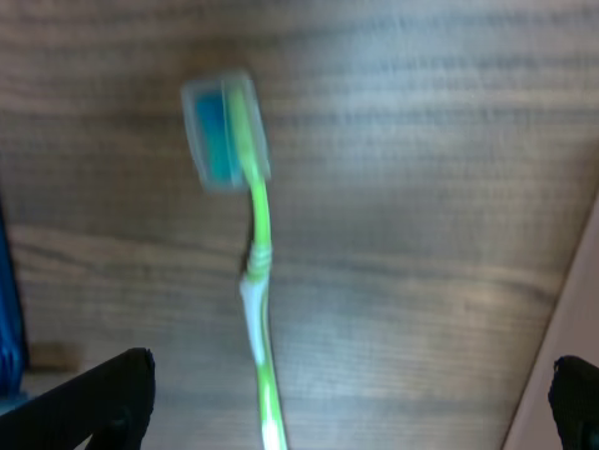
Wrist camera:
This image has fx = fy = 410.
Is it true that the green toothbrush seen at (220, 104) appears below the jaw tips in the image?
No.

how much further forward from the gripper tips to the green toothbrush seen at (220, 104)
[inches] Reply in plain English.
The gripper's remaining advance to be level with the green toothbrush seen at (220, 104) is 2.7 in.

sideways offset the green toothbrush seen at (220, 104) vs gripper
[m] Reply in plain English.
The side offset from the fingertips to the green toothbrush seen at (220, 104) works out to 0.044 m to the left.

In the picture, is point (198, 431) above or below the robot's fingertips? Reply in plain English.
In the picture, point (198, 431) is below the robot's fingertips.

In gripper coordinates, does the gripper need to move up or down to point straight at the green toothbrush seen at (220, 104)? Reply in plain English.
In the gripper's own frame, pointing straight at the green toothbrush seen at (220, 104) requires the gripper to move up.

